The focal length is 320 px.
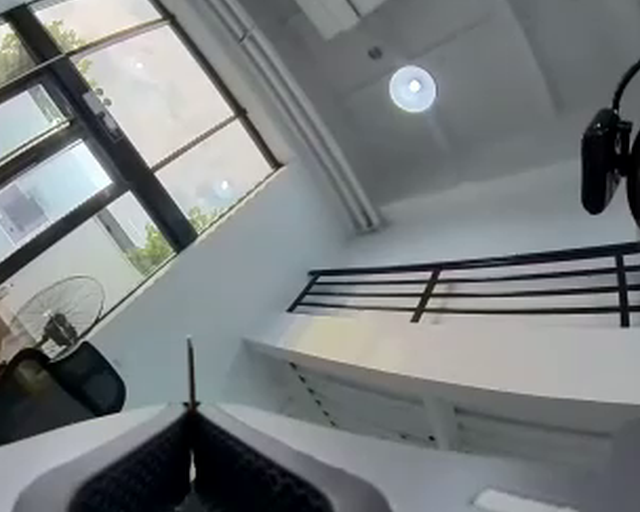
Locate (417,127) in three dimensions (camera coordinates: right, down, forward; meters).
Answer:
(1.414, -1.712, 4.458)

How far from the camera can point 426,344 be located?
7.773 ft

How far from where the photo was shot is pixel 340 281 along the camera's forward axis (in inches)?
149.84

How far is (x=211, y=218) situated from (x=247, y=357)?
5.392ft

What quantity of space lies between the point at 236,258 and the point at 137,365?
5.091 feet

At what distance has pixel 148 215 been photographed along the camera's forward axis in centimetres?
297.8

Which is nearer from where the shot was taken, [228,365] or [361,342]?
[361,342]

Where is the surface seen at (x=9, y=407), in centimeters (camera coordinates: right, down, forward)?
(-86.3, 49.0, 58.3)

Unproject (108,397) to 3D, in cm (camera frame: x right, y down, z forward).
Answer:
(-71.0, 53.2, 90.7)

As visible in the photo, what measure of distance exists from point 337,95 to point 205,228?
285.8 cm

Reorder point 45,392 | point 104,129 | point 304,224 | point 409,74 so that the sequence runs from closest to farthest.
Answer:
point 45,392 < point 104,129 < point 409,74 < point 304,224

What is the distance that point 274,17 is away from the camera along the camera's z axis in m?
3.999

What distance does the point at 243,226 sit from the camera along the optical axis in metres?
3.546

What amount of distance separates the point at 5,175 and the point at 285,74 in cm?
345.0

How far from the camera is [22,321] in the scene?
1.769 m

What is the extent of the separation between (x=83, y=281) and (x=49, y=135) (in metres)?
1.555

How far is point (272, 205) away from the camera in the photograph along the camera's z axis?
3894mm

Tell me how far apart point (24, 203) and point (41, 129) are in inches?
32.22

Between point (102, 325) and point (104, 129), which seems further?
point (104, 129)

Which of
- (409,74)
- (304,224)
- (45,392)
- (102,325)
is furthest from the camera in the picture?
(304,224)

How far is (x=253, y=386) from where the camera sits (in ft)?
11.159

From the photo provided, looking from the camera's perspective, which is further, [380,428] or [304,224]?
[304,224]

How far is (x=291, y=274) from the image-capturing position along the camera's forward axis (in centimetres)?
394.0
